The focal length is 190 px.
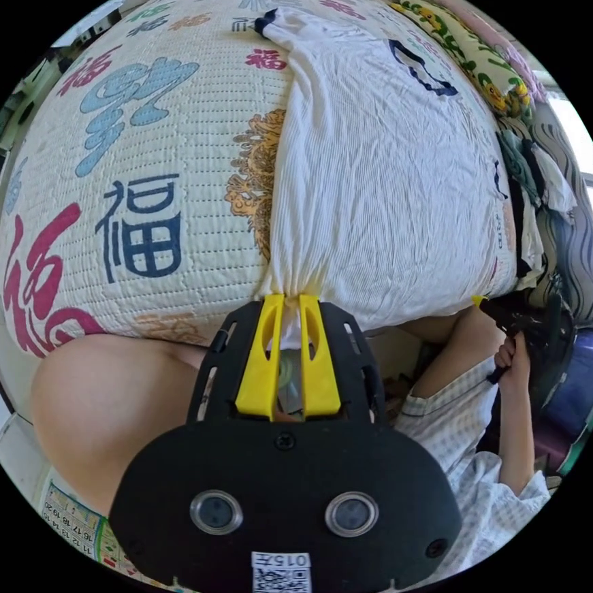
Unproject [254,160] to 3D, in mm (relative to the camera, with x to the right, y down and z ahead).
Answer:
(-31, -103, 120)

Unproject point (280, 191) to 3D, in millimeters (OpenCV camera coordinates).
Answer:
(-11, -75, 124)

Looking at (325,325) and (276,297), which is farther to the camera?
(276,297)

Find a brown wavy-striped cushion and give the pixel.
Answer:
(577, 257)

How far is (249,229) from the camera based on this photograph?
4.86 inches

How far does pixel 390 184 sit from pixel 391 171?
0.049 feet

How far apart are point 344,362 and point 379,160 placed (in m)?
0.185

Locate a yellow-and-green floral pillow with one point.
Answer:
[474, 59]

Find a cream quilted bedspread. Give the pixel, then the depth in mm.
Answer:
[165, 161], 97 mm

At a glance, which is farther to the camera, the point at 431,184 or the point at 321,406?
the point at 431,184

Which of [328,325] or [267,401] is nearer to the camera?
[267,401]

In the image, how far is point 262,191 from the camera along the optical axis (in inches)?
4.90

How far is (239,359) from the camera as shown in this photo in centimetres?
7.7

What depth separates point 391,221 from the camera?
15.9 centimetres

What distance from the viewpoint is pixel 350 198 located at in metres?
0.144

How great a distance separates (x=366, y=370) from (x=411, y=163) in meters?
0.221

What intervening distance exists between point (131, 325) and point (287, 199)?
0.151 metres

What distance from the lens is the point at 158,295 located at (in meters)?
0.110

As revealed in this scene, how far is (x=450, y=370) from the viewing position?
285 millimetres

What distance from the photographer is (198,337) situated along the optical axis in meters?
0.135
